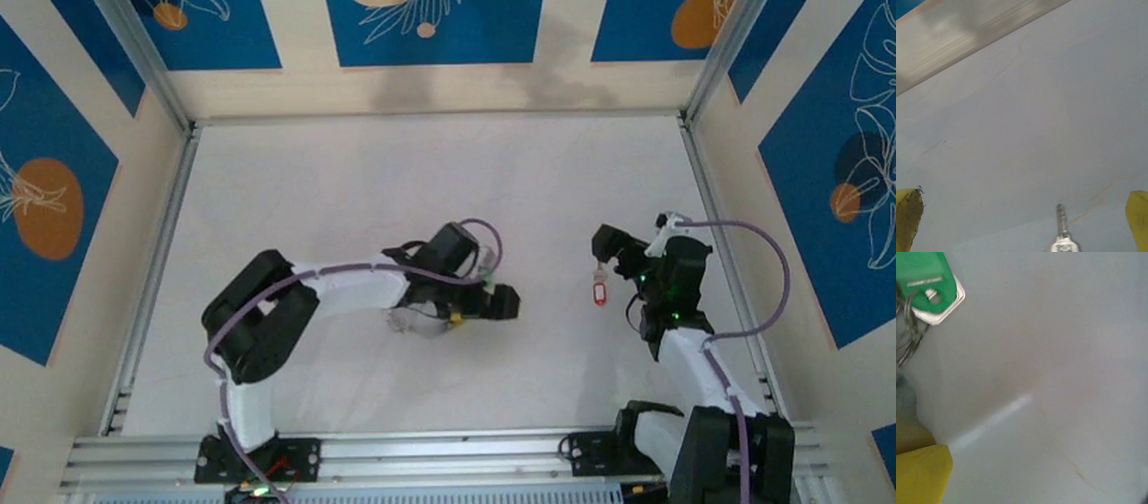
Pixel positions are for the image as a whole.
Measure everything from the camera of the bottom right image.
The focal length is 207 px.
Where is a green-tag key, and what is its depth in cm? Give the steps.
Position in the image: (927, 275)
Edges: (902, 292), (949, 266)
Apparent span = √((949 - 902)² + (292 - 266)²) = 54 px
Real span ≈ 2.1 cm
Distance from the camera = focal length × real span / apparent span = 207 × 2.1 / 54 = 8.1 cm
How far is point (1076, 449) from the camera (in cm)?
15.9
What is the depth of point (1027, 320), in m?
0.116
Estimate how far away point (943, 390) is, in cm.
9.5
